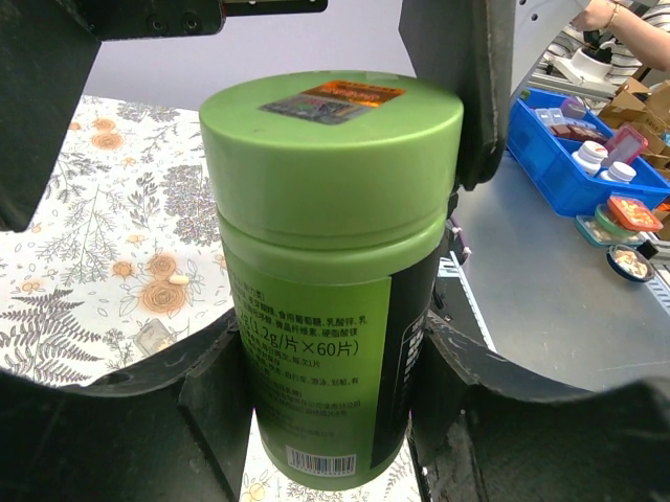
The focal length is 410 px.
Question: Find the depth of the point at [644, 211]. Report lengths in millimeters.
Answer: 666 mm

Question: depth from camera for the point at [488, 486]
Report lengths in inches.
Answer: 3 in

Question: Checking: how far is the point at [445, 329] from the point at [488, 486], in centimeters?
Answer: 4 cm

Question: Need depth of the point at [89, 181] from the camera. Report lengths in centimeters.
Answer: 50 cm

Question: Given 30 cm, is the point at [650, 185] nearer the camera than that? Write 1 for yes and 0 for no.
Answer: 0

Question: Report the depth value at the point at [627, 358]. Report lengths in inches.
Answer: 21 in

